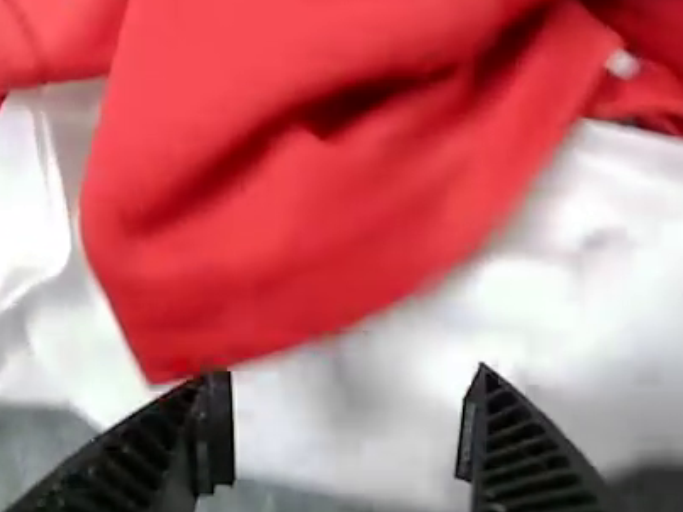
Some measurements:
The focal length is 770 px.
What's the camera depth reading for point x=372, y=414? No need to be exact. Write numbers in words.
One hundred sixty-seven millimetres.
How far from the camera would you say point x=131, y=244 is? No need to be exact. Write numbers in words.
One hundred fifty-three millimetres.
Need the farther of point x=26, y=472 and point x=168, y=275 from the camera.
Point x=26, y=472.
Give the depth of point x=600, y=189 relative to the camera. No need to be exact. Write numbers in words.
One hundred seventy-one millimetres.
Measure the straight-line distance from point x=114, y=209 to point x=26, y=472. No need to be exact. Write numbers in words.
Eighty millimetres.
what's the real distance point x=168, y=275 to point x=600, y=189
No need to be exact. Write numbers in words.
Ninety-three millimetres.
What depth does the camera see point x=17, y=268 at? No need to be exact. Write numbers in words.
One hundred sixty-five millimetres.
